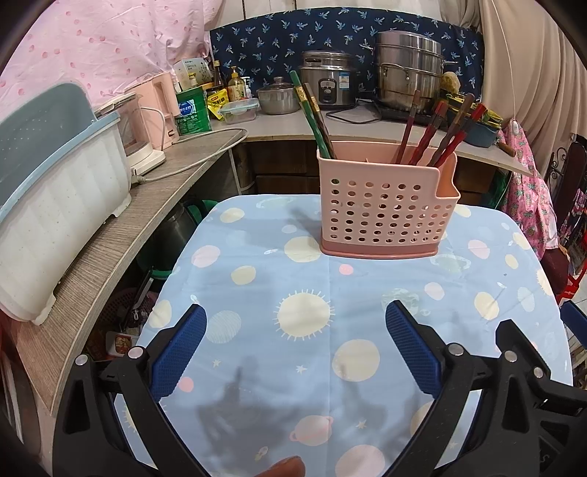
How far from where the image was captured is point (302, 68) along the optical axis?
724mm

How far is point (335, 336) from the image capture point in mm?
231

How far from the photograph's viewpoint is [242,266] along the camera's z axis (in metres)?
0.318

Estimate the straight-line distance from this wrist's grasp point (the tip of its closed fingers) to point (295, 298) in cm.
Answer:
14.7

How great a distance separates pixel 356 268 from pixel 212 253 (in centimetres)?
21.7

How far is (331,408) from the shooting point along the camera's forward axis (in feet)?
0.567

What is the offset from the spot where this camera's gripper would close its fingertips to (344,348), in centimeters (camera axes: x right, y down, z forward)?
(5.4, 8.5, 8.9)

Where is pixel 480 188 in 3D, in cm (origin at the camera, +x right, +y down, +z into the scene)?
(76.6, -20.2, 67.5)

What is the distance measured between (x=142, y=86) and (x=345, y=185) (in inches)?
25.96

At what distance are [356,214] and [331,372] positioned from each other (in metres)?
0.183

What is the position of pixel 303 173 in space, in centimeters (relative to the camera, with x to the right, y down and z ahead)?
(3.3, -24.1, 81.3)

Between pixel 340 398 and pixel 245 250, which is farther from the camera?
pixel 245 250

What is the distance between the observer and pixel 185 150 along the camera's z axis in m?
0.541

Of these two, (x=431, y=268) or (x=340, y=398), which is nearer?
(x=340, y=398)

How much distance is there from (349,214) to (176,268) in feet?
0.888

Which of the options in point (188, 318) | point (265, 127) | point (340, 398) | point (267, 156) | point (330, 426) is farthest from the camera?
point (267, 156)

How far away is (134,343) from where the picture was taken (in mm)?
435

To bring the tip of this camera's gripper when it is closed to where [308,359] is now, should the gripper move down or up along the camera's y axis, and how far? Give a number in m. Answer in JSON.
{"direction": "down", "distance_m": 0.094}

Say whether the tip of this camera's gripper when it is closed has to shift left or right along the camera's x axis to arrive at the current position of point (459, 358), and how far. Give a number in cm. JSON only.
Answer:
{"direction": "right", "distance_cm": 6.0}

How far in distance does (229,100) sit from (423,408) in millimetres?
1215

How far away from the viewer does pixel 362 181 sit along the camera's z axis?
23.1cm

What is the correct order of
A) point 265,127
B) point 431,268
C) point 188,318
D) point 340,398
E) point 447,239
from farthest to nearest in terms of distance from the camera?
point 265,127, point 447,239, point 431,268, point 340,398, point 188,318

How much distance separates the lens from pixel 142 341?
0.764 ft

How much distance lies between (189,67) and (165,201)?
911 millimetres

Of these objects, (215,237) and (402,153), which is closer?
(402,153)

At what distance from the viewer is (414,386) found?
17.3cm

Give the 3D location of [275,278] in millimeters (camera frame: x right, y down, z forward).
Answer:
(-25, 54, 297)
